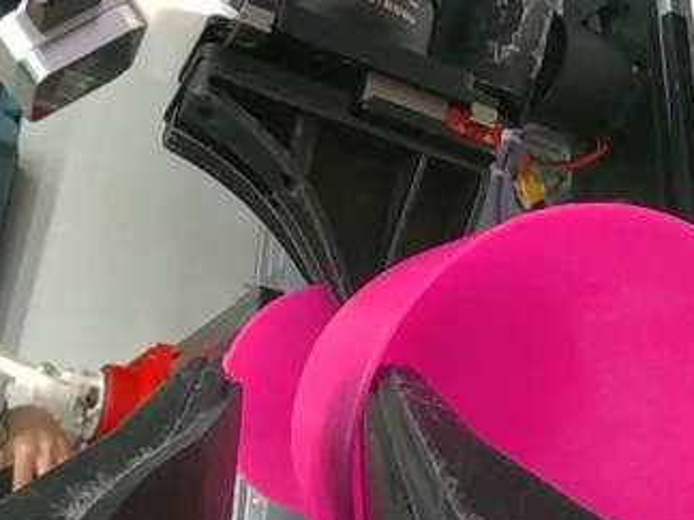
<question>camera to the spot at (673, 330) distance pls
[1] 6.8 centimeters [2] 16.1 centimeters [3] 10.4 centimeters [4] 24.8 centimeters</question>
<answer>[2]</answer>
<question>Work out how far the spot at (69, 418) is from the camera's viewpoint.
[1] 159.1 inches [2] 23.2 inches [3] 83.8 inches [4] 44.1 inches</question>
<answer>[4]</answer>
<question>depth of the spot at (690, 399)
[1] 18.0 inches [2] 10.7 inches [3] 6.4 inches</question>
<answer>[3]</answer>
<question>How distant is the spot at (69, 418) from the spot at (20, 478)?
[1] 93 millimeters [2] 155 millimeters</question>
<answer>[1]</answer>
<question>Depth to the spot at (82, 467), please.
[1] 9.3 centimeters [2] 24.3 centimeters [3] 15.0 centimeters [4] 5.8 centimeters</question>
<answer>[1]</answer>
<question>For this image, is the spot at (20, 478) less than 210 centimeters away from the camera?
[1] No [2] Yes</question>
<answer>[2]</answer>
